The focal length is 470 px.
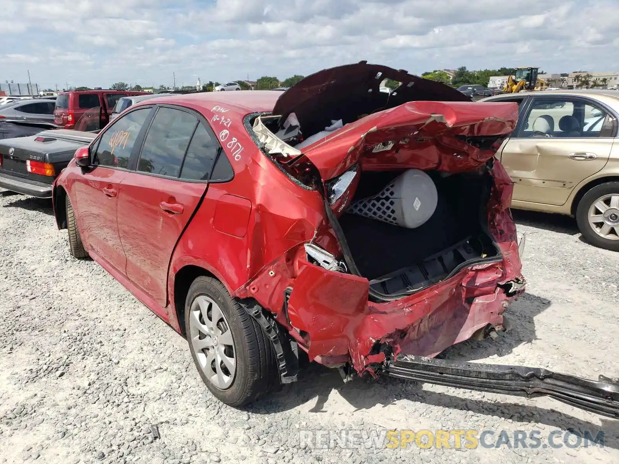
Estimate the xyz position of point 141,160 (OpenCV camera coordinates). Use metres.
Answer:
(-1.21, -0.51, 3.39)

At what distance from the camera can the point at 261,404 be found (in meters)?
2.78

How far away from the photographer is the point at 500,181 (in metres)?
3.30

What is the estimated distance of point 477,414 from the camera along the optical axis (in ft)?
8.74

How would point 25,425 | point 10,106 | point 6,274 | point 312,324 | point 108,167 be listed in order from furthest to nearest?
1. point 10,106
2. point 6,274
3. point 108,167
4. point 25,425
5. point 312,324

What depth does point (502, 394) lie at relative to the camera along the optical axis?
7.81 feet

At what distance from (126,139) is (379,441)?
2828 millimetres

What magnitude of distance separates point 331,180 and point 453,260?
1.29 metres

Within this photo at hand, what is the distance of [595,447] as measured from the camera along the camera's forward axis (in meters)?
2.39

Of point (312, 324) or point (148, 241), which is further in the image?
point (148, 241)

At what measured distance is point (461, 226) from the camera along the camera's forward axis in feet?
11.5

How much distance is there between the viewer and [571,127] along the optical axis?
5.70m

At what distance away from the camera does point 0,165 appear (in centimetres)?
702

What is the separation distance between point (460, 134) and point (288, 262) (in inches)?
50.4

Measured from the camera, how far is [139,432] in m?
2.58

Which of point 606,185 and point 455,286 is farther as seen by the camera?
point 606,185

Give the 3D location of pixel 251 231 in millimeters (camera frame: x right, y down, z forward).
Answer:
(-291, -3, 2372)

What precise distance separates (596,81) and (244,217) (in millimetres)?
58965

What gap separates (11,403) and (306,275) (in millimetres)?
2069

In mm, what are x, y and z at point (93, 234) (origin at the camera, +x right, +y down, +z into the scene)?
(-1935, 26, 4219)

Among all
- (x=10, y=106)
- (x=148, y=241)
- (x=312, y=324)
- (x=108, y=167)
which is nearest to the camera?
(x=312, y=324)

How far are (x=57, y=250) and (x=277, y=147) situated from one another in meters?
4.10

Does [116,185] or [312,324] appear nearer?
[312,324]
